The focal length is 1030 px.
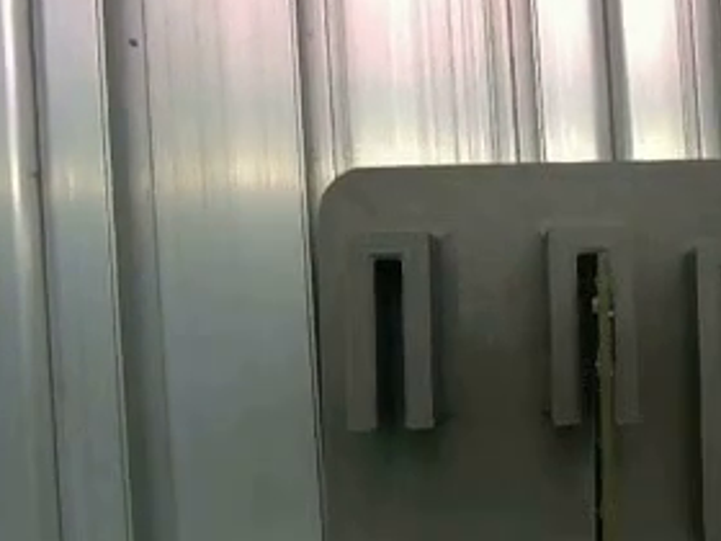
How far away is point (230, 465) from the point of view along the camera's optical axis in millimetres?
215

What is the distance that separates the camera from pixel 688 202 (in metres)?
0.194

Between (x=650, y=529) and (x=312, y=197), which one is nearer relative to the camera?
(x=650, y=529)

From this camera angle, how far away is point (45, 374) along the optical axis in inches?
8.74

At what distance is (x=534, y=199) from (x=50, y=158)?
10.0cm

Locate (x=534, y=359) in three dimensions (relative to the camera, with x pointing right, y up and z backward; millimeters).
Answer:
(34, -18, -198)

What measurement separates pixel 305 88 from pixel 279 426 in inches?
2.74

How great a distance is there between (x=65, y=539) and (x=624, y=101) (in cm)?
14.6

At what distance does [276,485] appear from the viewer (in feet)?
0.698

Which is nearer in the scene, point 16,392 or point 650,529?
point 650,529

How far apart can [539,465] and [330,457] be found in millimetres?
41

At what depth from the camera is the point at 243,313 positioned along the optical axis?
0.708 ft

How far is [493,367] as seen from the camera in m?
0.200

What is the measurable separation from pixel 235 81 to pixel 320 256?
42 millimetres

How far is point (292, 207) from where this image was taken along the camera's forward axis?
215mm

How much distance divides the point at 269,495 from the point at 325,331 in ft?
0.124

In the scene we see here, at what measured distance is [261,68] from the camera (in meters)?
0.217

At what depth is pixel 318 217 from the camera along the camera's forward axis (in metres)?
0.208

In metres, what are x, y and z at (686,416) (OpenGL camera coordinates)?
(0.063, -0.028, -0.192)

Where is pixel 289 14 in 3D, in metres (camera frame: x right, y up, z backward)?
(-0.014, 0.053, -0.217)

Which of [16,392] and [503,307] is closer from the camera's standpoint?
[503,307]
